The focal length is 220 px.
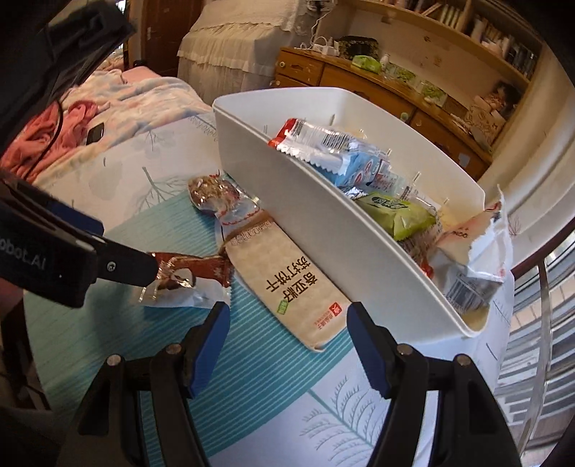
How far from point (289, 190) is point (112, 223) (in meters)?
0.21

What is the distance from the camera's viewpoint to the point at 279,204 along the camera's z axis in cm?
20.0

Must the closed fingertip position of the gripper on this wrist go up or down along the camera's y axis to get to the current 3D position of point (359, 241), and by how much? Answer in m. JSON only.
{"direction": "up", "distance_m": 0.040}

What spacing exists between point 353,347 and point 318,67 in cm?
118.9

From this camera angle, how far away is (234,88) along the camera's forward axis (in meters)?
1.19

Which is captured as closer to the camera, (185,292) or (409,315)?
(409,315)

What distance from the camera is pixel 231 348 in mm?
158

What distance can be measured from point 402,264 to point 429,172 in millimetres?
265

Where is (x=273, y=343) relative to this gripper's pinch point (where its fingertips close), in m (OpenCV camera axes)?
(-0.013, 0.042, 0.038)

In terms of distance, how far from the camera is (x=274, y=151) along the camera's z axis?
16.4cm

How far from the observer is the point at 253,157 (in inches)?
7.58

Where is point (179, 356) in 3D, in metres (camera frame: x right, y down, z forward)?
(-0.041, 0.041, 0.068)

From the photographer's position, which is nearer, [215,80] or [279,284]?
[279,284]

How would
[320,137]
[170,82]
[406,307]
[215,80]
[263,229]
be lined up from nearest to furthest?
[406,307]
[320,137]
[263,229]
[170,82]
[215,80]

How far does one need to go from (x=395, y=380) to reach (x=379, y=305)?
0.349 feet

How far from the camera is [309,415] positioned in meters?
0.14

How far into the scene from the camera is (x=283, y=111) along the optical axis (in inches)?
10.77

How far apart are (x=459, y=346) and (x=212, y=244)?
12.15 inches

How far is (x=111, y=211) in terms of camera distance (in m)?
0.20

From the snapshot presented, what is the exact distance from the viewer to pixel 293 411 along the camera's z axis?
0.14 metres

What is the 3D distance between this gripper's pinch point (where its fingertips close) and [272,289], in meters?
0.05

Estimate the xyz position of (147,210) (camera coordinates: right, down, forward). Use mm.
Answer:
(-161, -42, 213)

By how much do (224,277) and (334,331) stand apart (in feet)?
0.34

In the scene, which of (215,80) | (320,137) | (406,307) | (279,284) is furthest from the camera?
(215,80)

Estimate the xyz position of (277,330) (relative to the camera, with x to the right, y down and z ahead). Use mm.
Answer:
(-9, 69, 173)

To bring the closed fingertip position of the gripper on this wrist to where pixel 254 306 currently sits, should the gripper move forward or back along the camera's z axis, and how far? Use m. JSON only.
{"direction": "forward", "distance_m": 0.052}

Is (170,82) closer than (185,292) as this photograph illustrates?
No
